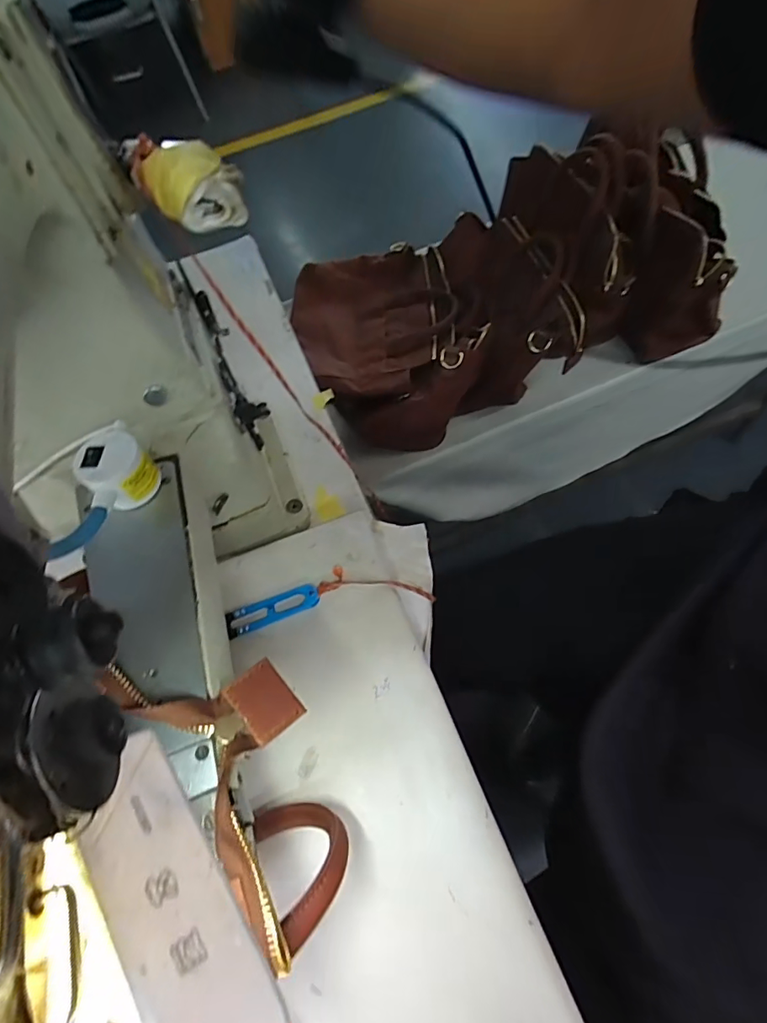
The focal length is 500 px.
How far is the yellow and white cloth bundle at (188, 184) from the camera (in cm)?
24.4
